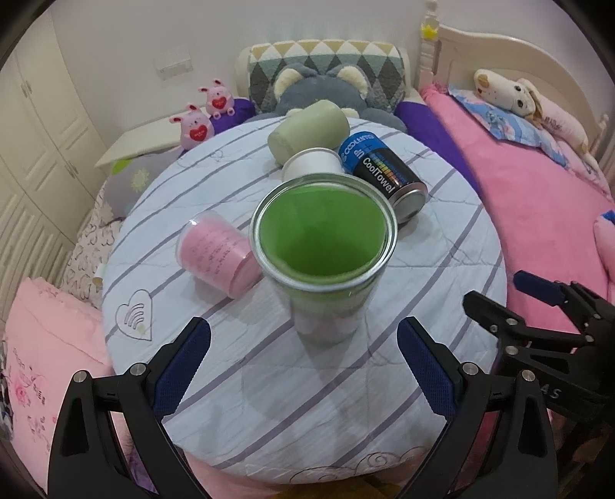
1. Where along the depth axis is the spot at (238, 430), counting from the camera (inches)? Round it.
6in
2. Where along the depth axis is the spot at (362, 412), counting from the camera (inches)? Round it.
6in
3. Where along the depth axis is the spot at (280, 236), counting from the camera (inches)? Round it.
5in
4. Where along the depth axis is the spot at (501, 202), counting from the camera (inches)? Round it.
18in
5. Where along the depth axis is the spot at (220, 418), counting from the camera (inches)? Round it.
6in
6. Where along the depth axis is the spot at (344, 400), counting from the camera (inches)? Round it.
7in
